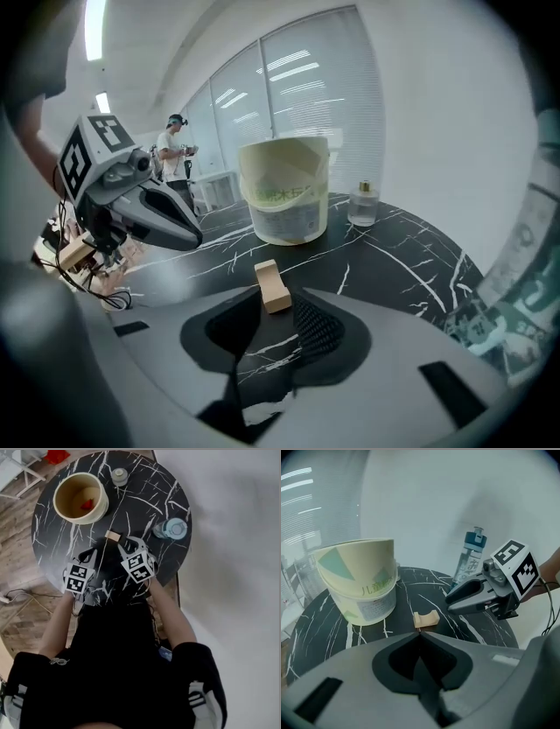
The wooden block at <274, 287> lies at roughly six inches from the camera.
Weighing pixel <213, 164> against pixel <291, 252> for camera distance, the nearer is pixel <291, 252>.
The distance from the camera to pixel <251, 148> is seven inches.
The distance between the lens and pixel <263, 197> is eight inches.
